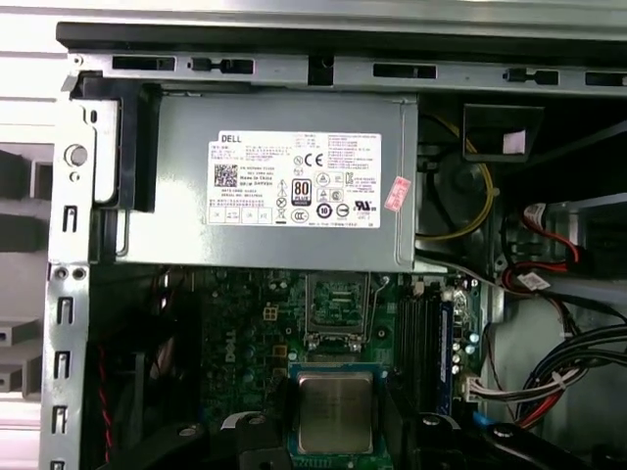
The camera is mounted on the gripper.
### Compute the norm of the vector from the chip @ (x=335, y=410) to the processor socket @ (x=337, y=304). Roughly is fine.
163mm

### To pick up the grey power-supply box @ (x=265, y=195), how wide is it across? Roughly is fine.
79mm

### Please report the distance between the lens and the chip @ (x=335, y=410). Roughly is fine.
152mm

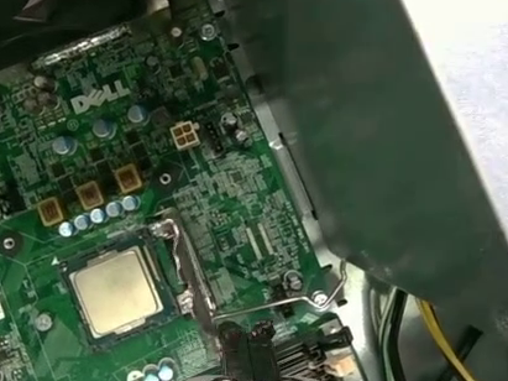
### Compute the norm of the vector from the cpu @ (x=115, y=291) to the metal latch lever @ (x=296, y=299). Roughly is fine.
80mm

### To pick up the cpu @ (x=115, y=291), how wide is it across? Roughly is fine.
33mm

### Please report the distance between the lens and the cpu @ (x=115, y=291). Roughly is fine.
212mm

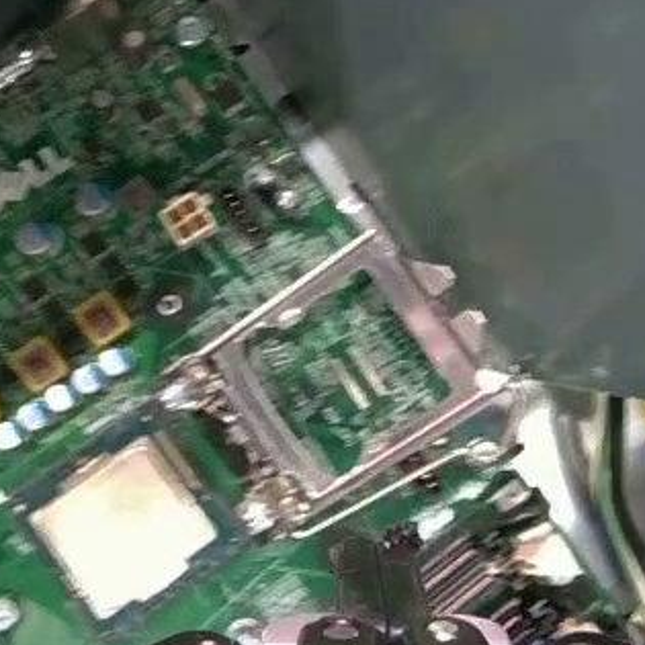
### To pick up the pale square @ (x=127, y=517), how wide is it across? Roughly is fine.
34mm

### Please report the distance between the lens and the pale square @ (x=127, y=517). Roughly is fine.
192mm

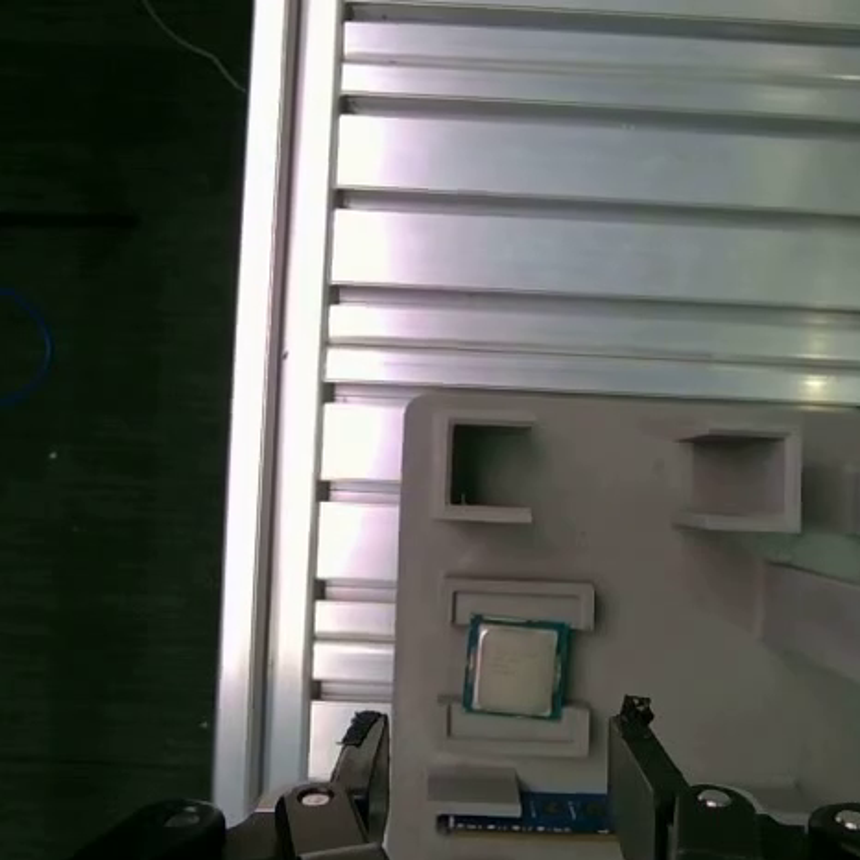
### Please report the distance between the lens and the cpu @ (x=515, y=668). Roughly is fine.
274mm

